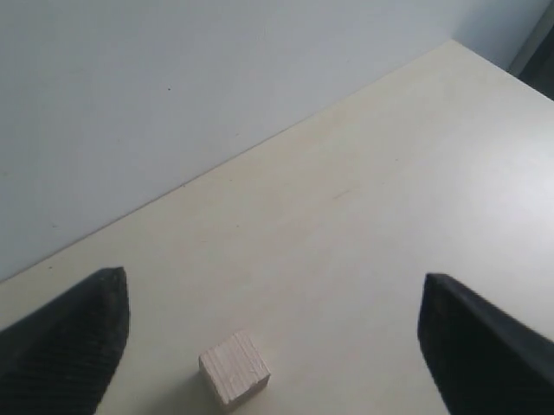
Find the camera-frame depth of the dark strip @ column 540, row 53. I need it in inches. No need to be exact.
48 in.
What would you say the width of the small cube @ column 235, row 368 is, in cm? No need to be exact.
5 cm.
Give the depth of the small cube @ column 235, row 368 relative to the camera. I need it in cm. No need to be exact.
39 cm.
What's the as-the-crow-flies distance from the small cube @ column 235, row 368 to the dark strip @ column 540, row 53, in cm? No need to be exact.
126 cm.
